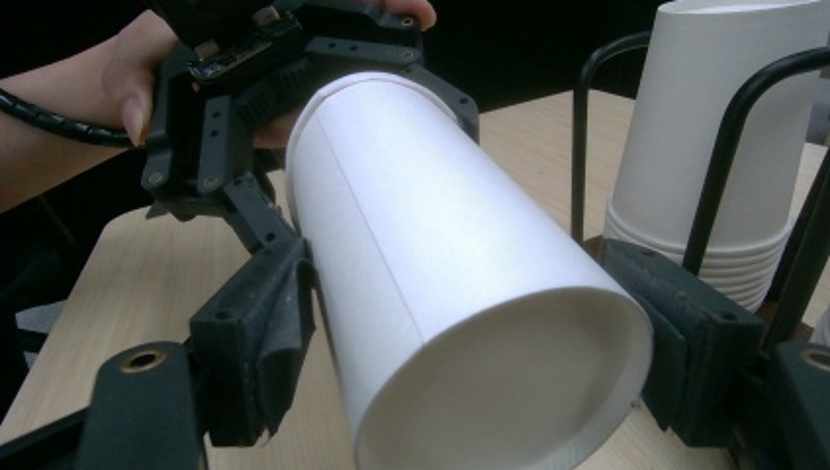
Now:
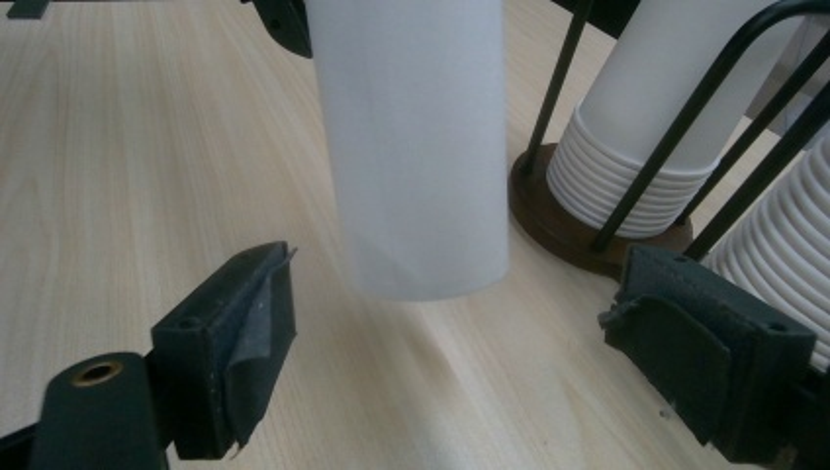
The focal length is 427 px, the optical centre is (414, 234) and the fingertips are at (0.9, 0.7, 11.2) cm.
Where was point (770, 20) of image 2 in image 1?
[763, 84]
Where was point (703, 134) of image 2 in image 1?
[747, 204]
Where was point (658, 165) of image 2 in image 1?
[703, 245]
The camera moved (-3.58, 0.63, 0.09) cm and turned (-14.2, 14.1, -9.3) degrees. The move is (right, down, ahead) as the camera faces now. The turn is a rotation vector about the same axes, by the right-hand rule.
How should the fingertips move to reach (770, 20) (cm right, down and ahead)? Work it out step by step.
Match in image 1: (763, 84)
Lens distortion: small
Without the rotation = (763, 84) rotated by (14.2, -14.1, 9.3) degrees = (664, 38)
Disparity in x = 664 − 770 = -106 px
Pixels from centre = 664 − 414 = 250 px
Depth = (focal length × move right − pixels from centre × move ahead) / disparity = (427 × (-3.58) − 250 × 0.09) / (-106) = (-1528.66 − 22.5) / (-106) = -1551.16 / (-106) = 14.6 cm
Right of the camera ≈ 12.3 cm
Down from the camera ≈ -7.4 cm
From the fingertips = (right, down, depth) − fingertips = (12.3, -7.4, 14.6) − (0.9, 0.7, 11.2) = (11.4, -8.1, 3.4) cm
Would closing now pinch that exact spot? no
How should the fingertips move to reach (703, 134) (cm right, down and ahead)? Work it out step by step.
Match in image 1: (747, 204)
Lens distortion: small
Without the rotation = (747, 204) rotated by (14.2, -14.1, 9.3) degrees = (618, 147)
Disparity in x = 618 − 703 = -85 px
Pixels from centre = 618 − 414 = 204 px
Depth = (focal length × move right − pixels from centre × move ahead) / disparity = (427 × (-3.58) − 204 × 0.09) / (-85) = (-1528.66 − 18.36) / (-85) = -1547.02 / (-85) = 18.2 cm
Right of the camera ≈ 12.5 cm
Down from the camera ≈ -4.3 cm
From the fingertips = (right, down, depth) − fingertips = (12.5, -4.3, 18.2) − (0.9, 0.7, 11.2) = (11.6, -5.0, 7.0) cm
Would closing now pinch that exact spot? no
